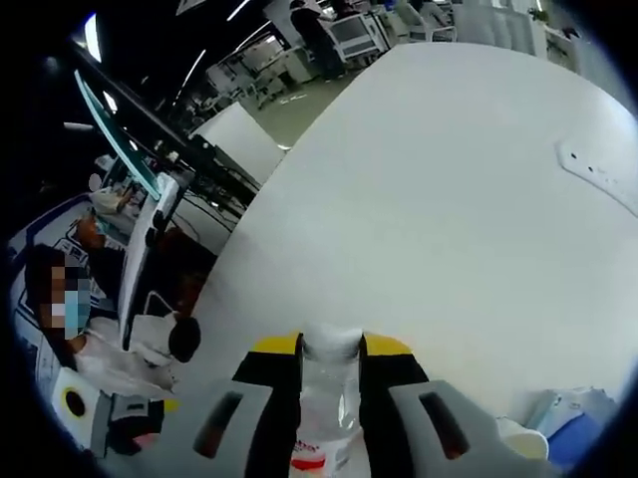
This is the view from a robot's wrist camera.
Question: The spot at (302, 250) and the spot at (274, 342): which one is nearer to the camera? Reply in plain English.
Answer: Of the spot at (302, 250) and the spot at (274, 342), the one in front from the camera's view is the spot at (274, 342).

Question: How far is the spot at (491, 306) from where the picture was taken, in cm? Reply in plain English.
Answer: The range from the camera to the spot at (491, 306) is 12.8 centimeters.

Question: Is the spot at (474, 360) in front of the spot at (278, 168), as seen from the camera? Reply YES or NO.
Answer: YES

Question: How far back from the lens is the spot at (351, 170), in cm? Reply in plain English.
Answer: The spot at (351, 170) is at a depth of 27.1 centimeters.

